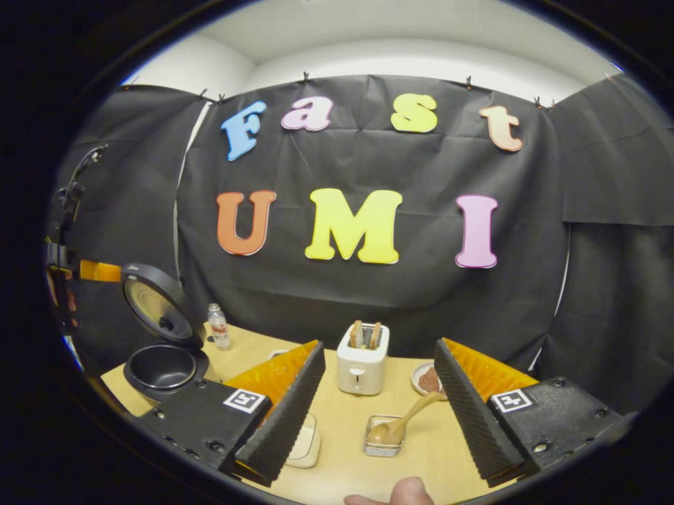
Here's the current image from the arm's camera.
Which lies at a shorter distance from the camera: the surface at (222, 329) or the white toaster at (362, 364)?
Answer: The white toaster at (362, 364), it seems.
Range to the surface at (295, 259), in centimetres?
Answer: Approximately 89.6 cm.
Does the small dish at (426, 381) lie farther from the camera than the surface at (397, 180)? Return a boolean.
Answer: False
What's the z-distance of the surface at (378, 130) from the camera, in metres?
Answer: Roughly 0.814 m.
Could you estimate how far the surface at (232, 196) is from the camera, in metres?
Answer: The surface at (232, 196) sits about 0.936 m away.
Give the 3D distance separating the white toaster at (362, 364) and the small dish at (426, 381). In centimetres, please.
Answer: They're about 22.9 cm apart.
